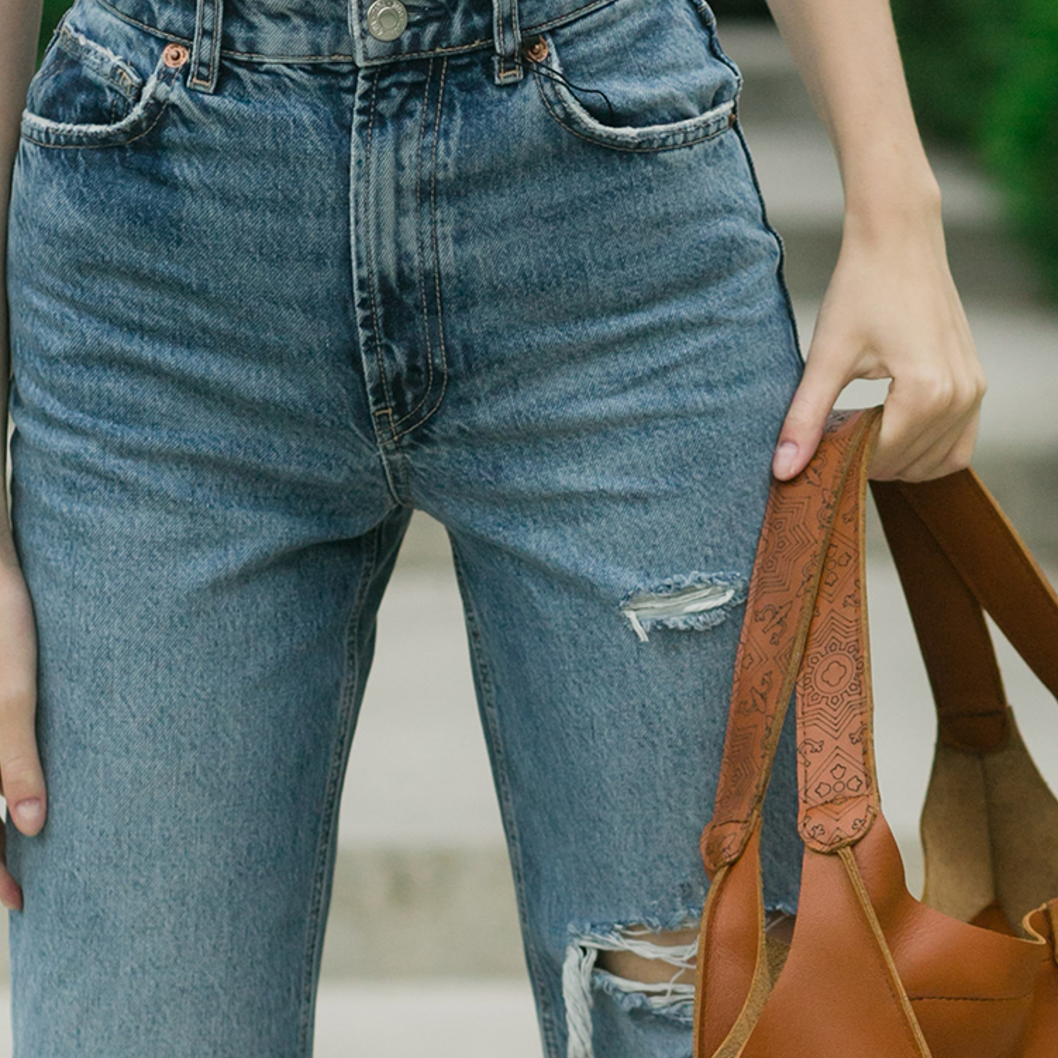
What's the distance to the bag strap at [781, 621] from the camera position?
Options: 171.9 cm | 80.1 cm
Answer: 171.9 cm
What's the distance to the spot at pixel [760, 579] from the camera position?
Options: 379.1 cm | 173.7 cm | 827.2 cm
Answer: 173.7 cm
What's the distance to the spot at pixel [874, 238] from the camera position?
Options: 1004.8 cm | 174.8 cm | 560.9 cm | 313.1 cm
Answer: 174.8 cm
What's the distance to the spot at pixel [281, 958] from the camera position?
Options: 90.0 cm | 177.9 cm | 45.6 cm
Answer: 177.9 cm
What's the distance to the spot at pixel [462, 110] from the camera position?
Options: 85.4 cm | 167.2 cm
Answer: 167.2 cm
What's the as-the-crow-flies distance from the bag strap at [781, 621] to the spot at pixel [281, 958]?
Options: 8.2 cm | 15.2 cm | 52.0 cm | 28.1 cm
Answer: 28.1 cm
